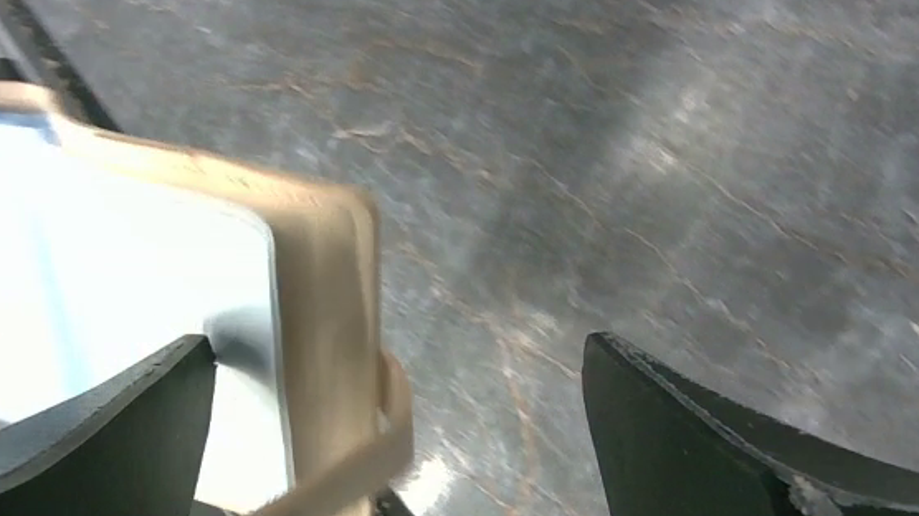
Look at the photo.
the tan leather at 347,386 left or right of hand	left
